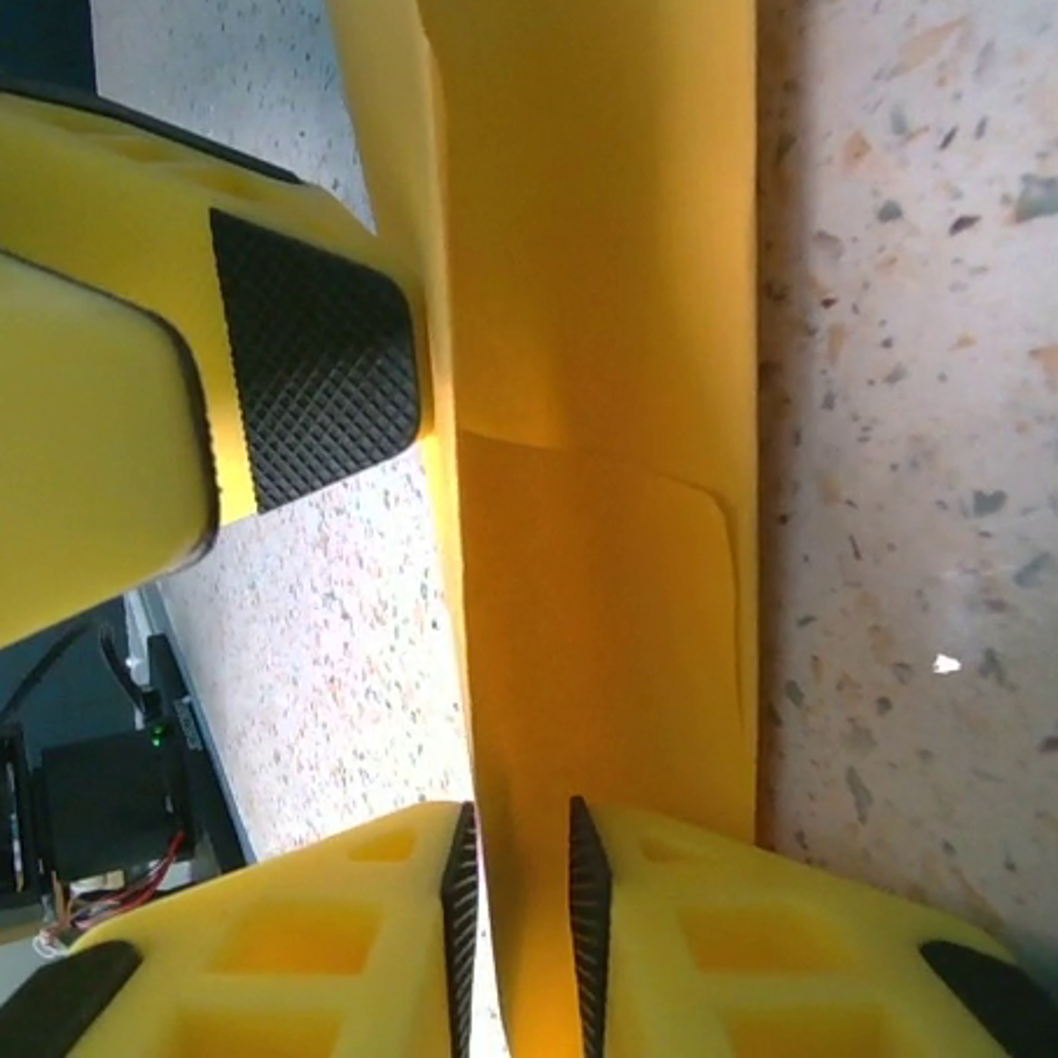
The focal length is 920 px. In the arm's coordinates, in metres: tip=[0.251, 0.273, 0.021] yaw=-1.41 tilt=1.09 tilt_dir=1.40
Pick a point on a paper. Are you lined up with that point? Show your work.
Paper: pixel (603, 405)
Where the gripper would land if lowered vertically: (539, 842)
Error right in the picture ≈ 0.000 m
Error up in the picture ≈ 0.044 m
Picture right, in the arm's axes = (cos(yaw), sin(yaw)) = (cos(-1.41), sin(-1.41)) = (0.160, -0.987)
Picture up, in the arm's axes = (-sin(yaw), cos(yaw)) = (0.987, 0.160)
Move = error right · picture right + error up · picture up = 0.000 · (0.160, -0.987) + 0.044 · (0.987, 0.160) = (0.043, 0.007) m
New position = tip + move = (0.251, 0.273) + (0.043, 0.007) = (0.294, 0.280) m
Distance to move = √(0.043² + 0.007²) = 0.044 m
Lined up (within 0.02 m)? 0.044 ≥ 0.02, so no
